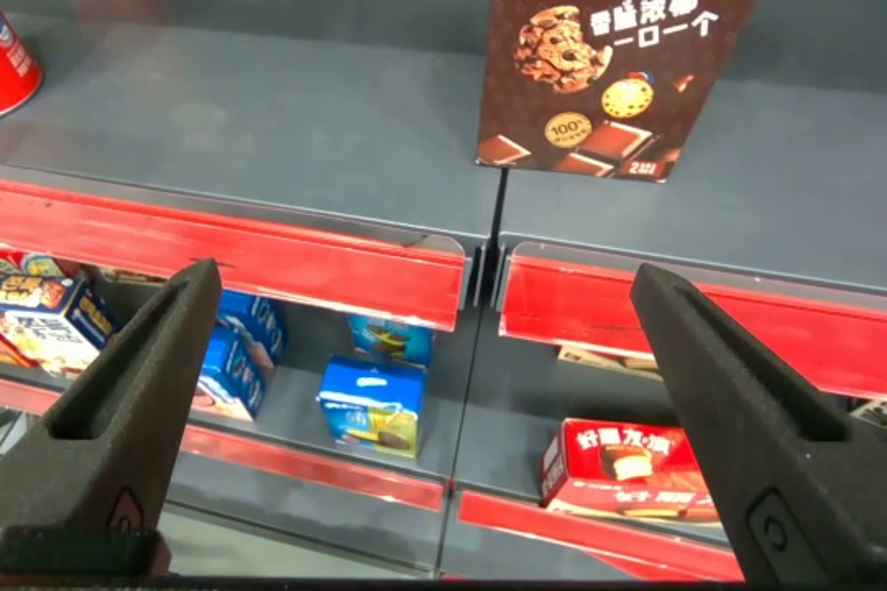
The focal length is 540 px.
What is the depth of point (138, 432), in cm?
8.1
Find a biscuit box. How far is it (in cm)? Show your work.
Pixel: (610, 82)
Edge pixels: (483, 75), (710, 91)
Span in pixels = sqrt((710 - 483)**2 + (91 - 75)**2) = 228 px
True span ~ 9.1 cm
Distance = focal length * true span / span in pixels = 540 * 9.1 / 228 = 21.6 cm
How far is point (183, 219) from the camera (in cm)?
27.0
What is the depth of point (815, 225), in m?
0.239
